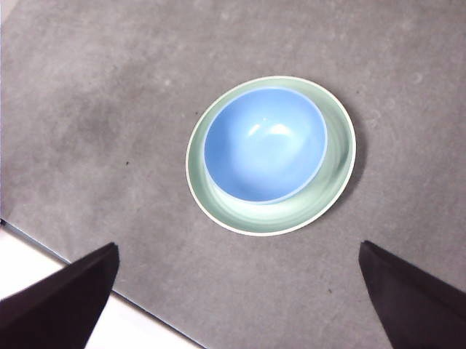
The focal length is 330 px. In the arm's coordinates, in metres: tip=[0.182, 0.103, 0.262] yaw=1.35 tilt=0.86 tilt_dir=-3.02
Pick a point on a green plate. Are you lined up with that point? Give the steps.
Green plate: pixel (243, 217)
Where the gripper would land if it went straight down: (324, 296)
Error right in the image: about -0.083 m
Error up in the image: about 0.086 m
Image right, in the arm's axes = (cos(yaw), sin(yaw)) = (cos(1.35), sin(1.35)) = (0.219, 0.976)
Image up, in the arm's axes = (-sin(yaw), cos(yaw)) = (-0.976, 0.219)
Move = error right * image right + error up * image up = -0.083 * (0.219, 0.976) + 0.086 * (-0.976, 0.219) = (-0.102, -0.062) m
Goal = tip + move = (0.182, 0.103) + (-0.102, -0.062) = (0.080, 0.041) m
Distance to move = sqrt((-0.102)^2 + (-0.062)^2) = 0.119 m
Lined up (within 0.02 m)? 0.119 >= 0.02, so no
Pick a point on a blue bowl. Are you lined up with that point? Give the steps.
Blue bowl: pixel (266, 141)
Where the gripper would land if it went straight down: (324, 296)
Error right in the image: about -0.052 m
Error up in the image: about 0.181 m
Image right, in the arm's axes = (cos(yaw), sin(yaw)) = (cos(1.35), sin(1.35)) = (0.219, 0.976)
Image up, in the arm's axes = (-sin(yaw), cos(yaw)) = (-0.976, 0.219)
Move = error right * image right + error up * image up = -0.052 * (0.219, 0.976) + 0.181 * (-0.976, 0.219) = (-0.188, -0.011) m
Goal = tip + move = (0.182, 0.103) + (-0.188, -0.011) = (-0.006, 0.092) m
Distance to move = sqrt((-0.188)^2 + (-0.011)^2) = 0.188 m
Lined up (within 0.02 m)? 0.188 >= 0.02, so no
